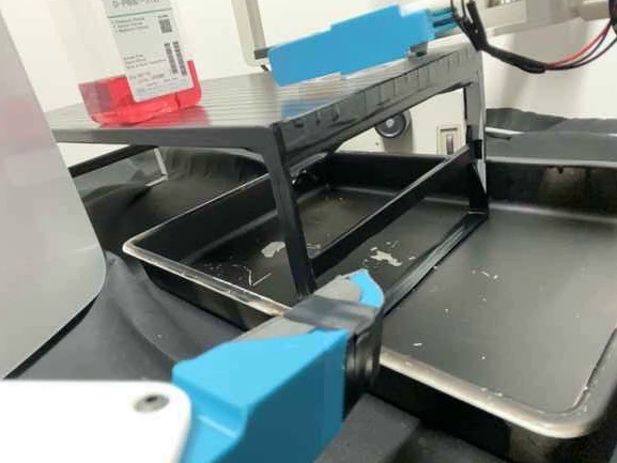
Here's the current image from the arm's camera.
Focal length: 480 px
larger camera distance the surface at 522,96 or the surface at 416,414:
surface at 522,96
the surface at 518,367 compared to the surface at 99,136, nearer:
surface at 518,367
farther target (the surface at 152,50, the surface at 86,255):
surface at 86,255
the surface at 65,247 distance from viewpoint (mm):
403
distance from the surface at 518,367 to the surface at 99,136 (mm):
330
